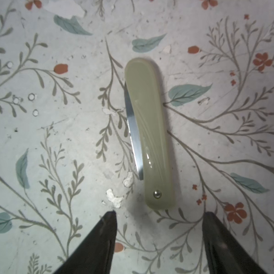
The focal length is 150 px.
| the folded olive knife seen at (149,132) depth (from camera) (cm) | 11 |
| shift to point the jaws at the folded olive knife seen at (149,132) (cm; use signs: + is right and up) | (-1, +4) |
